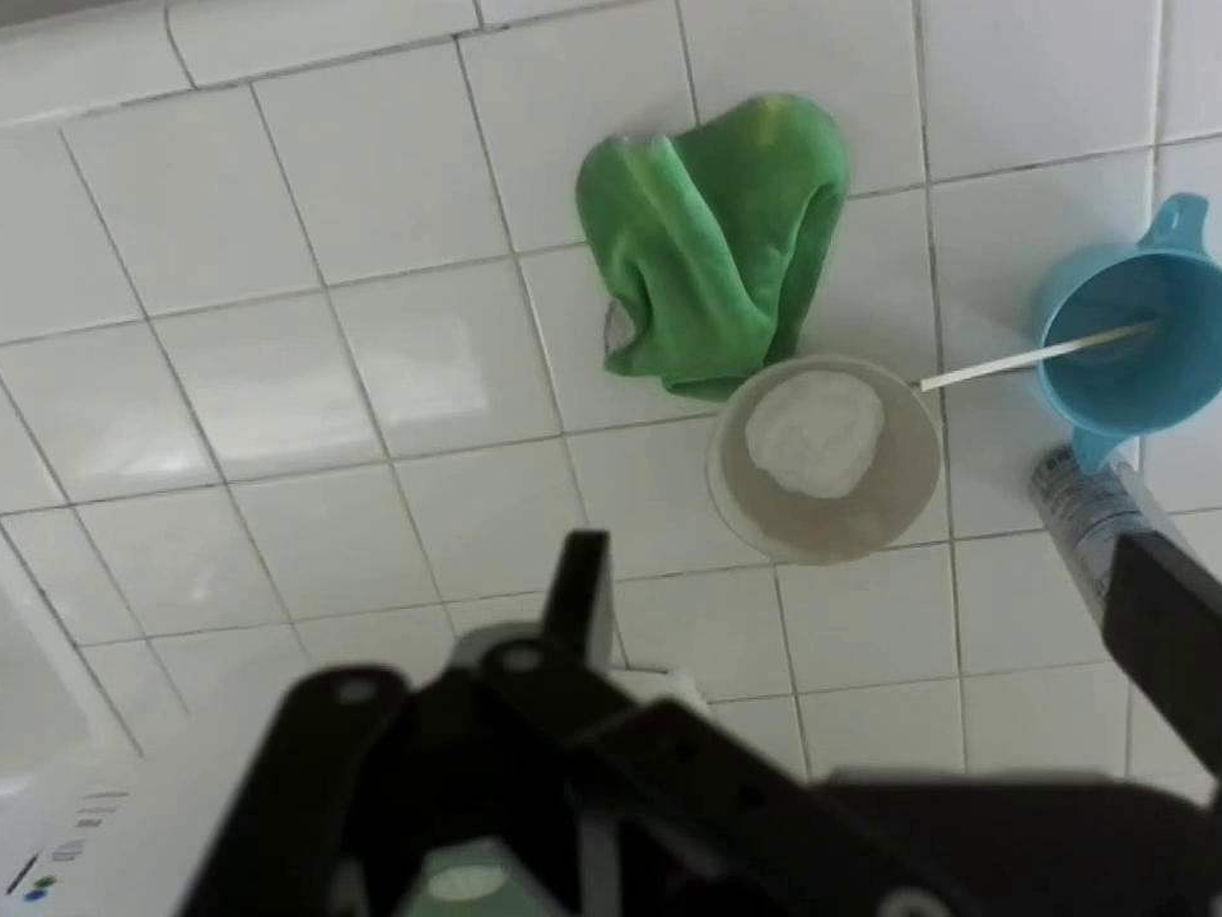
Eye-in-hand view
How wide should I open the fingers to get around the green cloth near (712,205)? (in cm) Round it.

Somewhere near 13 centimeters.

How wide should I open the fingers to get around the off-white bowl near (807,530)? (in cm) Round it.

Somewhere near 13 centimeters.

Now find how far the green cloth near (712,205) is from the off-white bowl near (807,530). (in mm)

191 millimeters or so.

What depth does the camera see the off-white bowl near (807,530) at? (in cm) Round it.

The camera is 54 centimeters from the off-white bowl near (807,530).

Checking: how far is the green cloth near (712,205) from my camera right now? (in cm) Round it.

Roughly 48 centimeters from the viewpoint.

